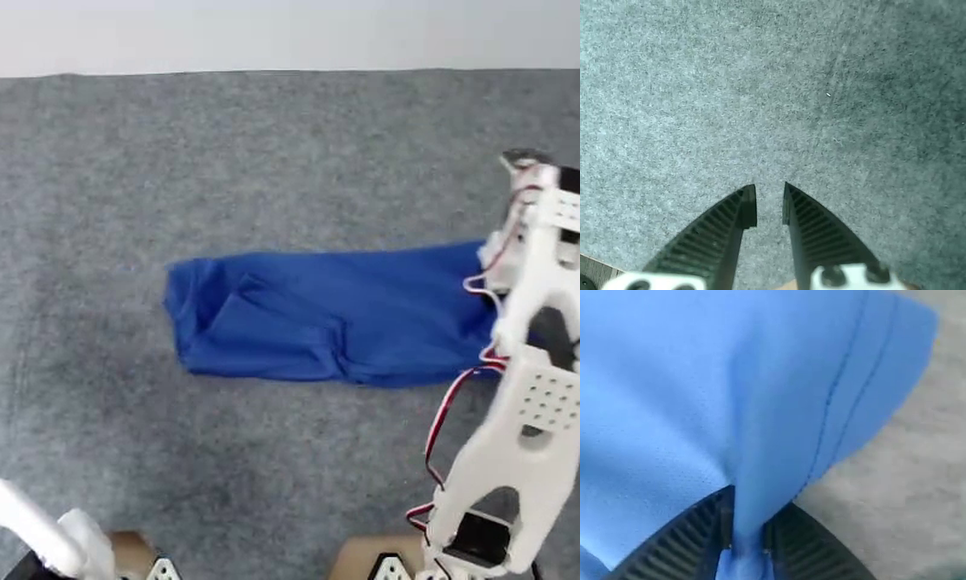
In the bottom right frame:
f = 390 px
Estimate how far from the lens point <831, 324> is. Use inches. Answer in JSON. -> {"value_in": 4.3}
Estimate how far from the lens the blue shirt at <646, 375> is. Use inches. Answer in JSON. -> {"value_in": 4.6}
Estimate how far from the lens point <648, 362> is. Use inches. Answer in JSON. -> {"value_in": 4.6}
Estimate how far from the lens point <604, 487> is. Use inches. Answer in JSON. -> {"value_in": 5.3}
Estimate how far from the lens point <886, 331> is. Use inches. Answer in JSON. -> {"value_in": 4.3}
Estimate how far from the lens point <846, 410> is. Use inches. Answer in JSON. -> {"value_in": 4.7}
